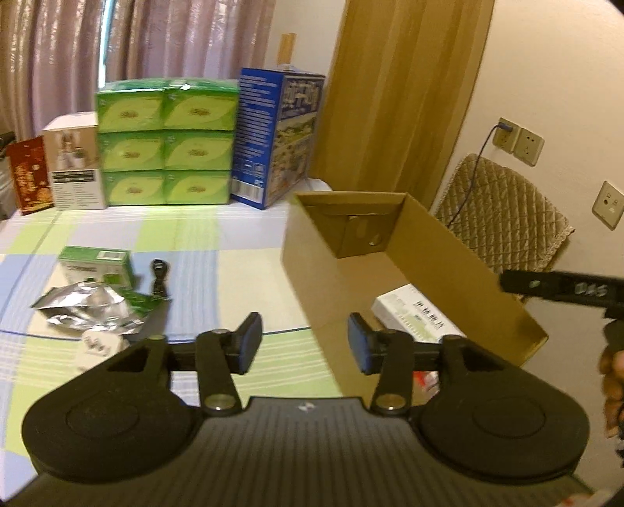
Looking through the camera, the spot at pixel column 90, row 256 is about 0.32 m away.
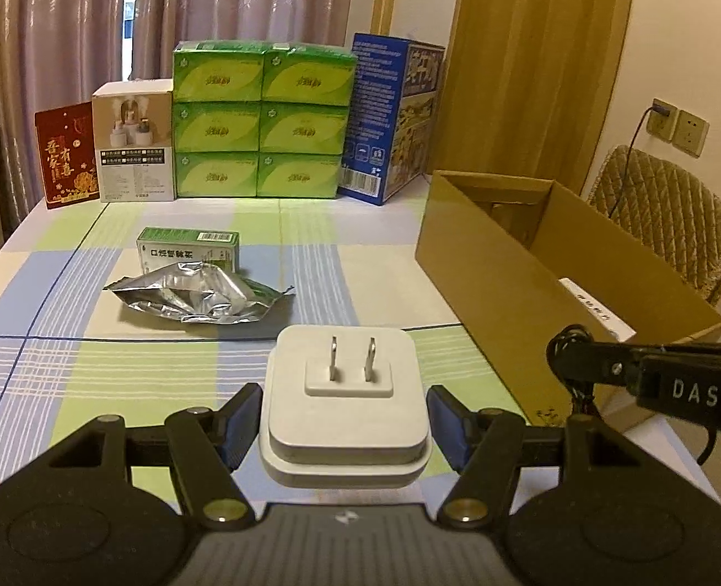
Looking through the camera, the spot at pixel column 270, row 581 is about 0.04 m away.
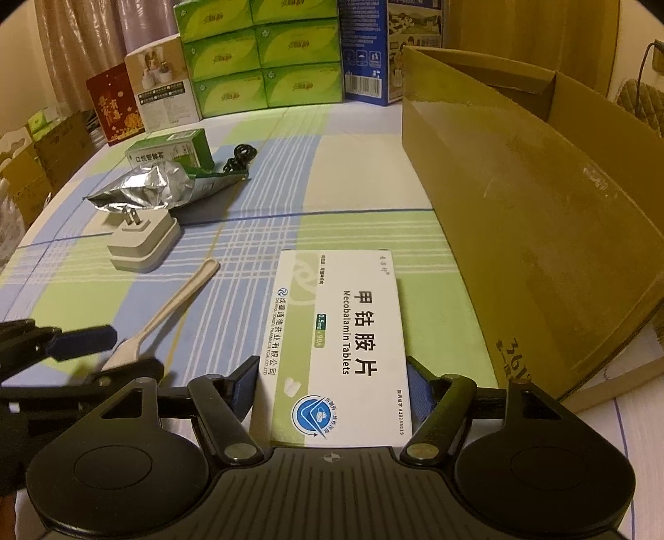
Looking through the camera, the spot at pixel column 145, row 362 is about 0.16 m away.
